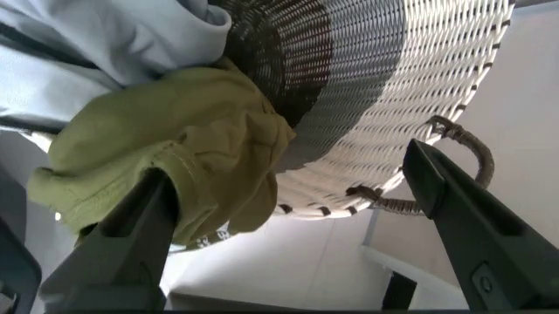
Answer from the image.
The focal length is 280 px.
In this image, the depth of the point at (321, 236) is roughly 81 centimetres.
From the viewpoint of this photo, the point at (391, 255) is 83 centimetres away.
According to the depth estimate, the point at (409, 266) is 78 centimetres from the camera.
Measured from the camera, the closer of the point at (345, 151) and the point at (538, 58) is the point at (345, 151).
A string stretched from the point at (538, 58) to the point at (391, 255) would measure 64 centimetres.
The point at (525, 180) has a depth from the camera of 64 centimetres.
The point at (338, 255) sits 84 centimetres from the camera.
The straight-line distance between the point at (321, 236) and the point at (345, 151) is 49 centimetres.
